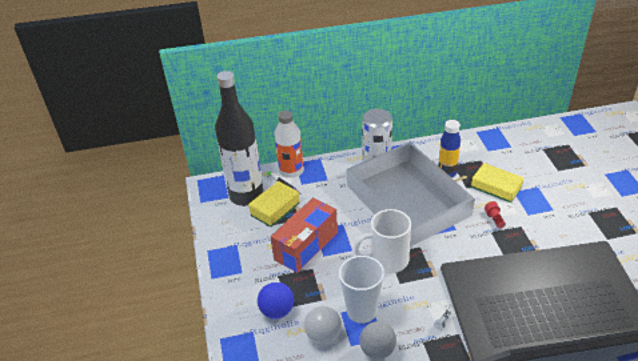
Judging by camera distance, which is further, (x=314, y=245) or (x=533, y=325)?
(x=314, y=245)

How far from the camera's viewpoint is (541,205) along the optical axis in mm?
1412

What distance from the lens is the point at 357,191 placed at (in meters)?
1.45

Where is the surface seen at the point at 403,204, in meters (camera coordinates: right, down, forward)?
(0.182, 0.051, 1.433)

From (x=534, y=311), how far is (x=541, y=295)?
0.137 ft

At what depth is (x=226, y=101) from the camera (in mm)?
1309

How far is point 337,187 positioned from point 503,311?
1.552ft

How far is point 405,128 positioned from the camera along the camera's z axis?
77.97 inches

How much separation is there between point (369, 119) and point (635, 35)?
139.2 centimetres

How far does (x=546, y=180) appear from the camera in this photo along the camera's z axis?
147.1 cm

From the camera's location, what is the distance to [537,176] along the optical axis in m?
1.48

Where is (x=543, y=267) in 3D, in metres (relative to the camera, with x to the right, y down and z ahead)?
(0.436, 0.167, 1.269)

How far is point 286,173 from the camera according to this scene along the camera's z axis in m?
1.51

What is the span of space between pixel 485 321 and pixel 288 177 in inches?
22.09

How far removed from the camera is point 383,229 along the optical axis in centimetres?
131.6
